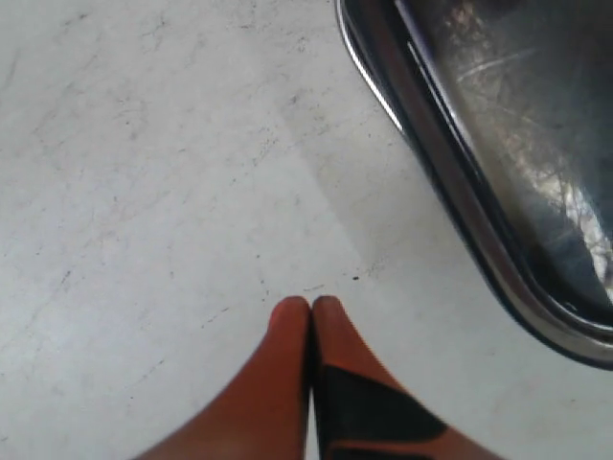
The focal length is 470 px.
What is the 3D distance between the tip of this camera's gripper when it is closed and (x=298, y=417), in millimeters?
51

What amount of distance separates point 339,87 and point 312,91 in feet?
0.036

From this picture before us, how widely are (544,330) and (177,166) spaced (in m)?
0.162

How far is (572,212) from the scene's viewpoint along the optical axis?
0.189 metres

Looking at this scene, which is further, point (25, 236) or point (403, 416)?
point (25, 236)

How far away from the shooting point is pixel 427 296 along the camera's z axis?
195 millimetres

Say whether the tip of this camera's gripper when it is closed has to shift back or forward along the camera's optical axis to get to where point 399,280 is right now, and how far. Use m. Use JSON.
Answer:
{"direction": "forward", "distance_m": 0.075}

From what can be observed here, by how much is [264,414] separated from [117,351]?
0.505 feet

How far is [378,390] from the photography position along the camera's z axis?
0.076m

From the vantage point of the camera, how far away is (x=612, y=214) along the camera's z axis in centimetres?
18.8

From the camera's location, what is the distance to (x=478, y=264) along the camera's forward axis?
0.631 feet

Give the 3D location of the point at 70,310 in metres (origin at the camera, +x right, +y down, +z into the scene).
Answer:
(-0.099, 0.043, 0.200)

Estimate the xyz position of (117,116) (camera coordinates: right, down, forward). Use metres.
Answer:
(-0.077, -0.037, 0.193)

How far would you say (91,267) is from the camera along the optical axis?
0.198 meters

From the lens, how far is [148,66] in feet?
0.628

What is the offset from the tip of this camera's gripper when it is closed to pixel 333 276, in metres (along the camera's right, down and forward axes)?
(0.010, -0.004, 0.076)

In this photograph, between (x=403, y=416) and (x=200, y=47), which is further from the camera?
(x=200, y=47)

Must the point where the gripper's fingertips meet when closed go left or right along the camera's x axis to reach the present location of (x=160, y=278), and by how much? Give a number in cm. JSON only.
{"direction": "left", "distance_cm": 6.2}

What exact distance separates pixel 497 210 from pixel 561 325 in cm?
5.1

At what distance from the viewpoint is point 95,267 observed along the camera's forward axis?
0.198m

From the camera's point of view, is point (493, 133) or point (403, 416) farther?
point (493, 133)

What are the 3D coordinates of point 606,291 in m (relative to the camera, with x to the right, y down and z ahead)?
(0.120, 0.033, 0.190)

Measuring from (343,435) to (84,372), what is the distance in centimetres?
17.5

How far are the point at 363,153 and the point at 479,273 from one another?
0.223 ft

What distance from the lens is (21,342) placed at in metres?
0.202
